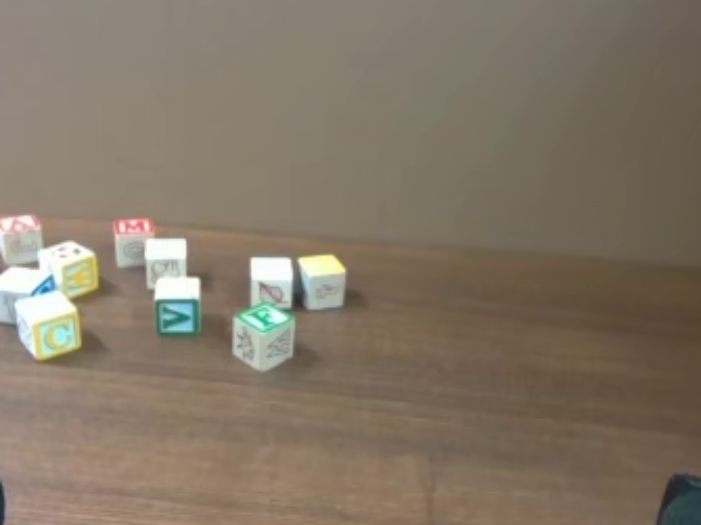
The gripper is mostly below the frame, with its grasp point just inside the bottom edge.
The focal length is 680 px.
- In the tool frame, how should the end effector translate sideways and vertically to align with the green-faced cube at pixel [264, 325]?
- left by 4.4 cm and down by 14.8 cm
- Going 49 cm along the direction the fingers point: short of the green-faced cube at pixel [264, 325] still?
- nope
